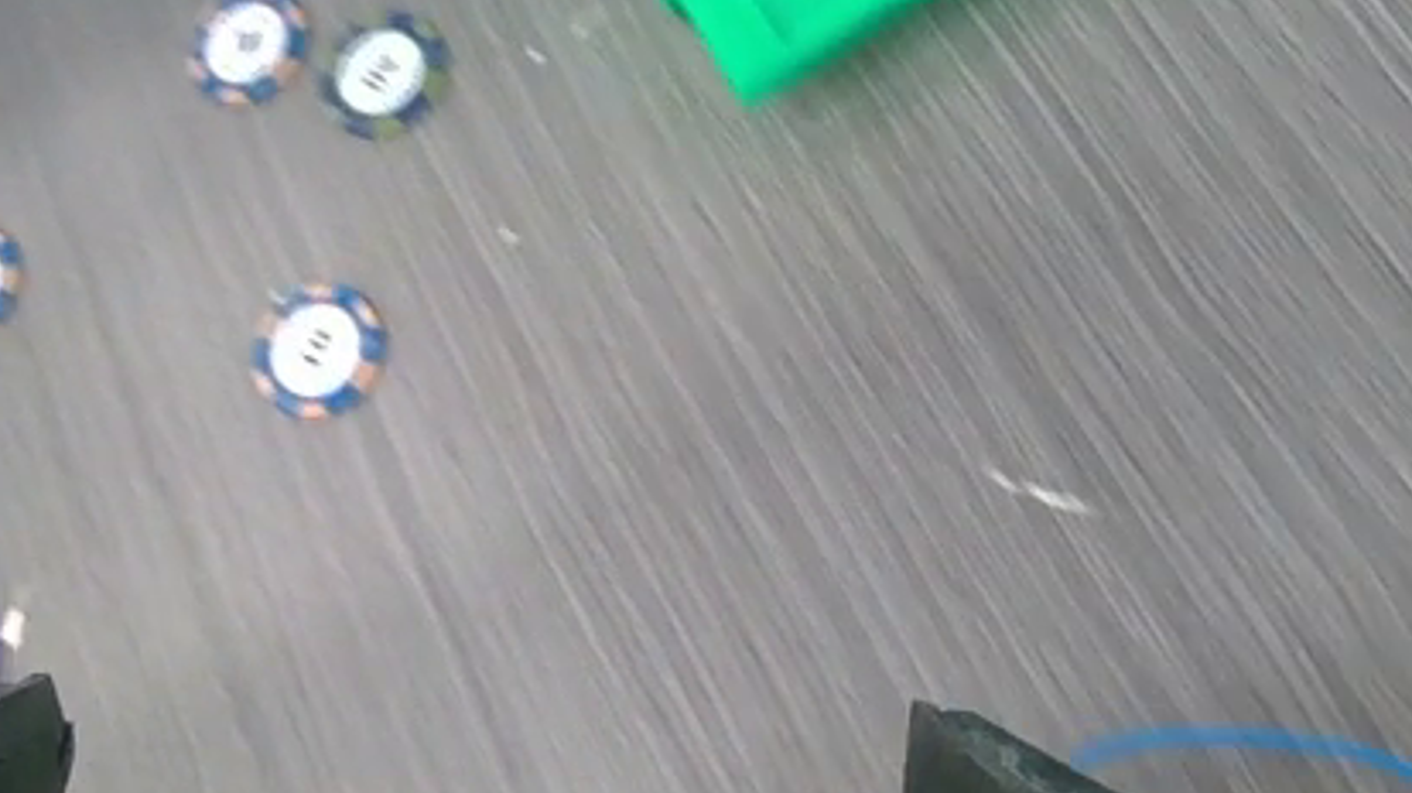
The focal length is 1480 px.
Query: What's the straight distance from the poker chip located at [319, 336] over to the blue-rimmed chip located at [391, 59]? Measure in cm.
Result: 8.8
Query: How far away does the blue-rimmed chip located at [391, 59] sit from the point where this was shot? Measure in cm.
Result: 44.0
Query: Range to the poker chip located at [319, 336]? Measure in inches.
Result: 16.8
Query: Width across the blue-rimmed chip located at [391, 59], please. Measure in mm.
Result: 38
